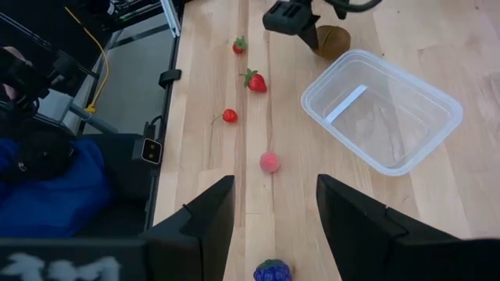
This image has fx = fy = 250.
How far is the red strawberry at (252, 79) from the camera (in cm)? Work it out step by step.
Real span ≈ 3.7 cm
Endpoints: (245, 78), (265, 83)
Span in the image = √((265 − 245)² + (83 − 78)²) = 21 px
Depth = focal length × real span / span in the image = 250 × 3.7 / 21 = 44.0 cm
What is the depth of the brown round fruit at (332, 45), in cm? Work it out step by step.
Real span ≈ 5.1 cm
Endpoints: (330, 59), (335, 26)
Span in the image = √((335 − 330)² + (59 − 26)²) = 33 px
Depth = focal length × real span / span in the image = 250 × 5.1 / 33 = 38.6 cm
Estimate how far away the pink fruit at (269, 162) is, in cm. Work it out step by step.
Real span ≈ 3.3 cm
Endpoints: (269, 151), (269, 172)
Span in the image = 172 − 151 = 21 px
Depth = focal length × real span / span in the image = 250 × 3.3 / 21 = 39.3 cm
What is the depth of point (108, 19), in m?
0.713
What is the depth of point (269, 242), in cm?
37.1
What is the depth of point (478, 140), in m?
0.314
